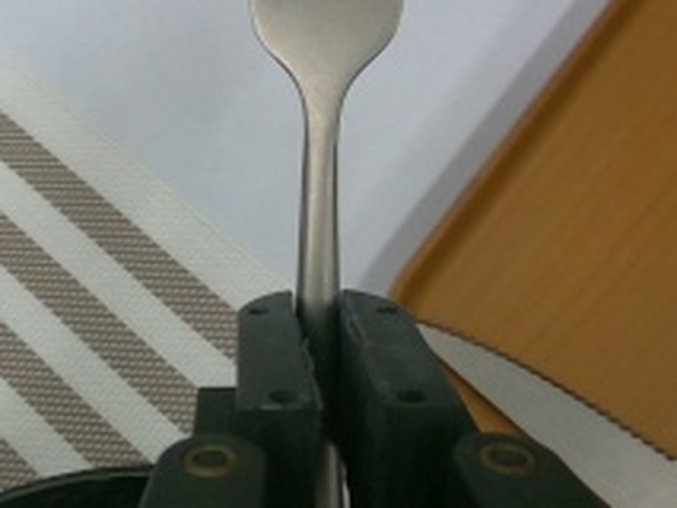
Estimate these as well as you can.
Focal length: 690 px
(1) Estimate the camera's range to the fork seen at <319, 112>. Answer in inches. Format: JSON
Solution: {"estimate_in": 4}
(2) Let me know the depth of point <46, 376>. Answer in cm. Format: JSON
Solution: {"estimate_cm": 18}
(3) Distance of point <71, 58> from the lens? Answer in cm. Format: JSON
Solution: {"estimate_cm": 21}
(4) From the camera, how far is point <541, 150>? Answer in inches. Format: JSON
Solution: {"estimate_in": 8}
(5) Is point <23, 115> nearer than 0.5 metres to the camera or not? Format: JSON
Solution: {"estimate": true}
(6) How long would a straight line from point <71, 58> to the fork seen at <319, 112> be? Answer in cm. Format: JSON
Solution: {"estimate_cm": 14}
